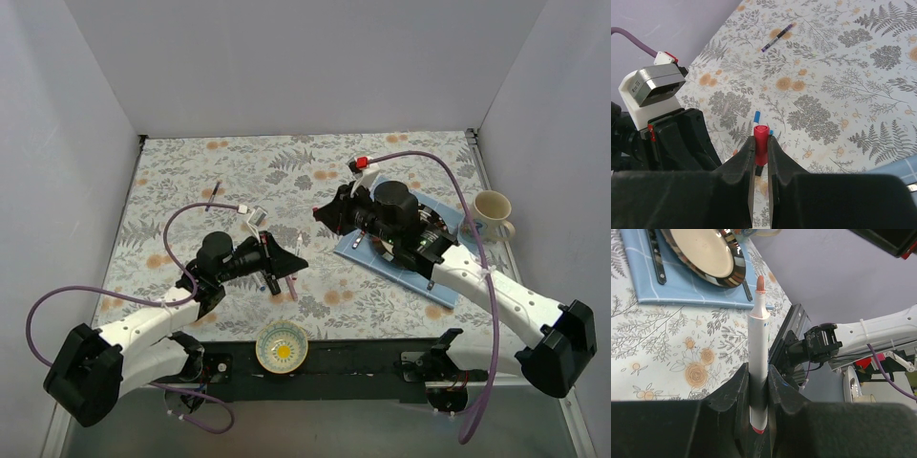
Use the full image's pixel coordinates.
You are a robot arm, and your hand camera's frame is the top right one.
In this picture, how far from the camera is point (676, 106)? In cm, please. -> 23.0
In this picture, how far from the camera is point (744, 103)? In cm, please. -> 50.7
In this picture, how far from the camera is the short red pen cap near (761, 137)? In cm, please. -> 14.4
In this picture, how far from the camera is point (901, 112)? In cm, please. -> 34.4
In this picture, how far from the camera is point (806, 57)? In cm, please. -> 47.7
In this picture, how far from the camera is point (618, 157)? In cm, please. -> 27.7
